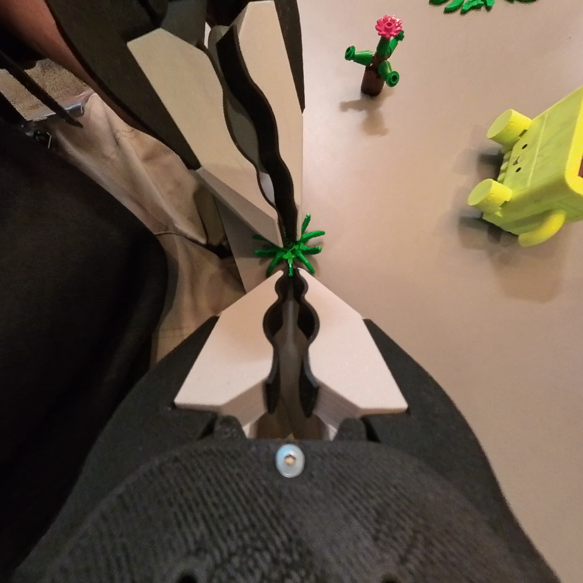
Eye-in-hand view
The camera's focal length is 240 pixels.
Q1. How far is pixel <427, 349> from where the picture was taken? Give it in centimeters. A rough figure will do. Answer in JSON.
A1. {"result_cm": 15}

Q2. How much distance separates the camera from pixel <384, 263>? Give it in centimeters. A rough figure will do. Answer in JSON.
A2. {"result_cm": 16}

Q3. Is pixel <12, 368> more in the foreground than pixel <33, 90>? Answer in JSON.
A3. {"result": true}

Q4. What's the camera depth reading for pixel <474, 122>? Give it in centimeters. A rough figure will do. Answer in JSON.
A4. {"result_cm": 17}

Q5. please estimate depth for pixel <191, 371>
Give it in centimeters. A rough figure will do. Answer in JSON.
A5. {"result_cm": 7}

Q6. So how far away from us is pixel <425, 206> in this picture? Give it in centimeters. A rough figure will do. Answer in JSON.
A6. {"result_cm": 16}

